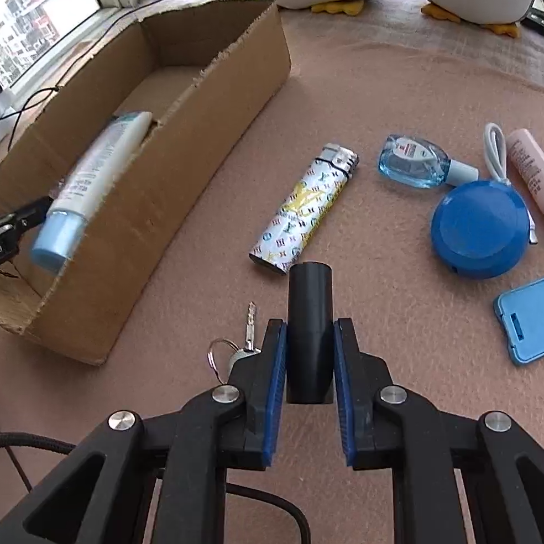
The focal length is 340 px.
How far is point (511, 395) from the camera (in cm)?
12.4
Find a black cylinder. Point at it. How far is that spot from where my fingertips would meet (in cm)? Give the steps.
Where the fingertips would meet: at (312, 335), depth ≈ 12.9 cm
Black cylinder: at (309, 305), depth ≈ 11.9 cm
Ahead = object depth - fingertip depth = 11.9 - 12.9 = -1.0 cm
Right of the fingertips ≈ -0.1 cm
Down from the fingertips ≈ -1.4 cm
Total distance = √(ahead² + right² + down²) = √((-1.0)² + (-0.1)² + (-1.4)²) = 1.7 cm
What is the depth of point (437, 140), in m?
0.197
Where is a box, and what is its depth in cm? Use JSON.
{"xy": [175, 167], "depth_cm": 16.7}
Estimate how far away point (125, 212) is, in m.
0.143
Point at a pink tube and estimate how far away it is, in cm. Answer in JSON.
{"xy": [537, 183], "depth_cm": 15.5}
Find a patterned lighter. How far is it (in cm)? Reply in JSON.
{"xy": [305, 211], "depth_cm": 17.4}
